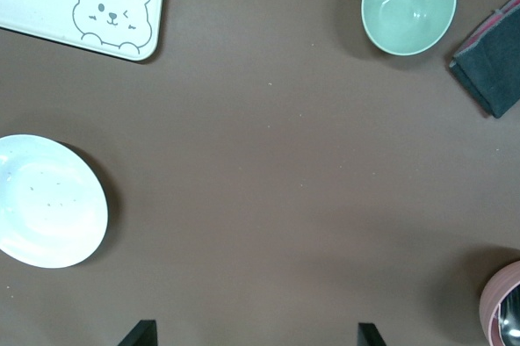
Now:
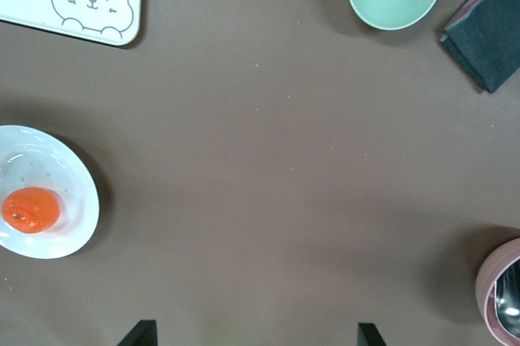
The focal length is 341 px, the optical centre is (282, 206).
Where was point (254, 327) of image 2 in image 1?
[256, 343]
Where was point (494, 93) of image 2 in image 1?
[499, 118]
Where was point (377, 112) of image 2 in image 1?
[386, 133]
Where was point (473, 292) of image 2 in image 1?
[476, 313]
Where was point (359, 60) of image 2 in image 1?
[370, 82]
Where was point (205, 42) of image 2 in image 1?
[221, 60]
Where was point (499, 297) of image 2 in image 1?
[503, 318]
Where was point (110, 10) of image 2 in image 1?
[129, 26]
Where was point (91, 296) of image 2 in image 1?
[94, 307]
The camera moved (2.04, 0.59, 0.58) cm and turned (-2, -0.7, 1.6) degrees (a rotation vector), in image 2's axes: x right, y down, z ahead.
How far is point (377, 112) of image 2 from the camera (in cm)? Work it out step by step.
In image 1: (386, 133)
Lens distortion: small
Without the rotation = (386, 133) rotated by (2, 0.7, -1.6) degrees = (389, 117)
Disparity in x = 389 - 377 = 12 px
Pixels from centre = 389 - 282 = 107 px
Depth = (focal length × move right - pixels from centre × move ahead) / disparity = (341 × 2.04 - 107 × 0.58) / 12 = (695.64 - 62.06) / 12 = 633.58 / 12 = 52.8 cm
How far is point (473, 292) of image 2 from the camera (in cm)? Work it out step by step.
In image 1: (476, 313)
Lens distortion: small
Without the rotation = (476, 313) rotated by (2, 0.7, -1.6) degrees = (482, 295)
Disparity in x = 482 - 473 = 9 px, too small to triangulate
Depth ≈ 61.8 cm
